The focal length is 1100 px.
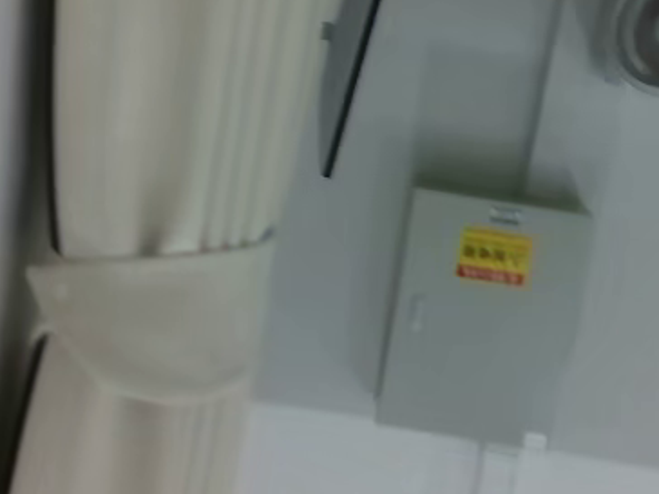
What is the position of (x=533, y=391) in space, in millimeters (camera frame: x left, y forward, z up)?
(-640, 3455, -456)

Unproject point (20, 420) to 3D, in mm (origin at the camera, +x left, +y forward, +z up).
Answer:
(205, 760, -116)

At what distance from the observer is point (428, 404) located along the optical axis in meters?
3.49

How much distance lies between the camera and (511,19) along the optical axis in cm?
330.2

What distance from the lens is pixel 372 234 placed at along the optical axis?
344.4 centimetres

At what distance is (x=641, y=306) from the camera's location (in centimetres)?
341.6

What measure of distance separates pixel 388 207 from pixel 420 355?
1.569 feet

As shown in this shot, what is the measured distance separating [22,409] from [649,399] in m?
2.99

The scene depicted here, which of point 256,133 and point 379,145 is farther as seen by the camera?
point 379,145

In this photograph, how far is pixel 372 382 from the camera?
3.53m

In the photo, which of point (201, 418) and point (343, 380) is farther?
point (343, 380)

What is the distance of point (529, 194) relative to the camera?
3385mm

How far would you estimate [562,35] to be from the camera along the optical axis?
3300 mm

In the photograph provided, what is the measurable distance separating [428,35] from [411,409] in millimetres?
1176

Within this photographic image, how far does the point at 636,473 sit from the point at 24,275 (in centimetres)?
308.0

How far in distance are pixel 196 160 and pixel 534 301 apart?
2.80m

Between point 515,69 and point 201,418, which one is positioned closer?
point 201,418

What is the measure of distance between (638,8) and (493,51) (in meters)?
0.48

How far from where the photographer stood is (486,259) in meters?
3.39

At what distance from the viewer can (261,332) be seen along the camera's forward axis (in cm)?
83.5

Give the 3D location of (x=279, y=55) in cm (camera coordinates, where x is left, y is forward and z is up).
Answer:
(3.3, 72.5, 12.7)
